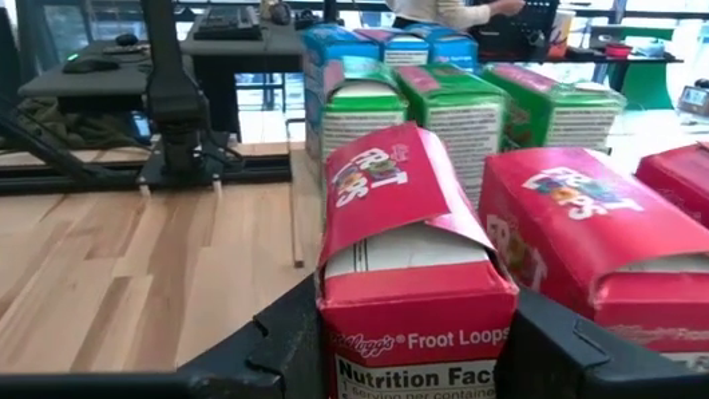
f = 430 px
<question>The spot at <598, 164> and the spot at <92, 135>: which of them is farther from the lens?</question>
<answer>The spot at <92, 135></answer>
<question>The spot at <608, 109> nearer to the lens than the spot at <694, 150>?</question>
<answer>No</answer>
<question>distance from camera to the spot at <406, 220>? A rough figure will do.</question>
<answer>About 8 centimetres</answer>
<question>For the spot at <68, 297> and the spot at <321, 304>, whose distance to the camera is larger?</question>
<answer>The spot at <68, 297></answer>
